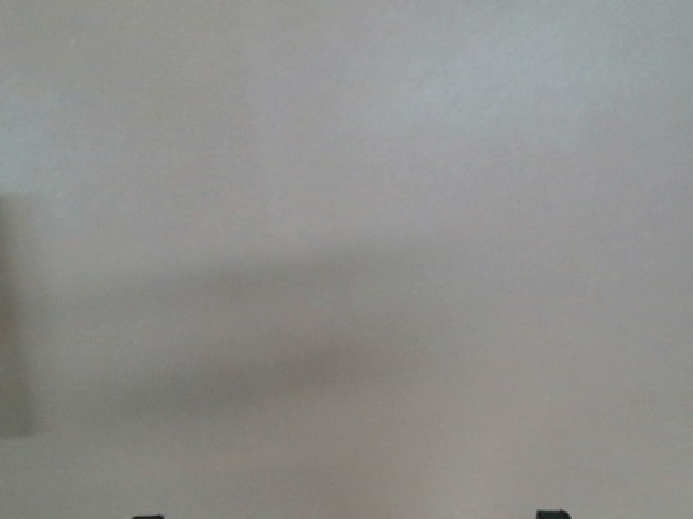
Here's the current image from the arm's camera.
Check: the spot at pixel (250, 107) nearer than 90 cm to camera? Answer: Yes.
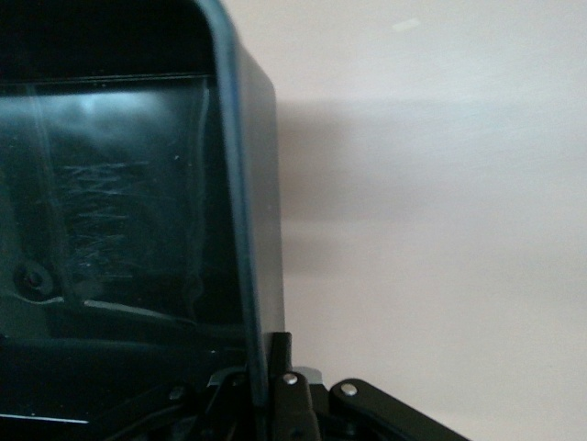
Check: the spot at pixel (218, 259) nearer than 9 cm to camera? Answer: No.
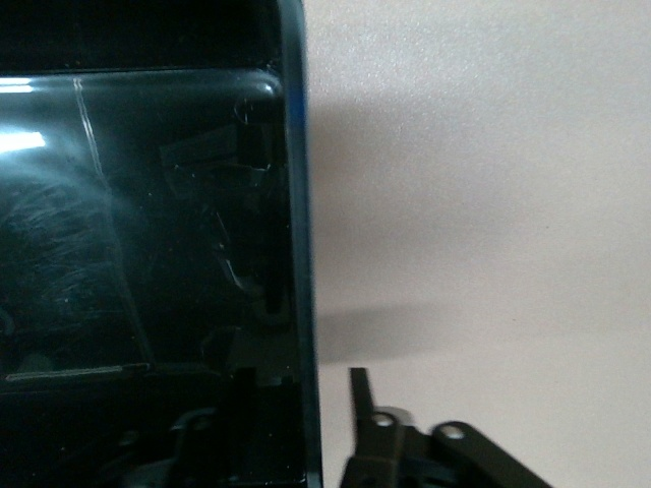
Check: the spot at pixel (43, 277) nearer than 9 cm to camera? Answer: No.
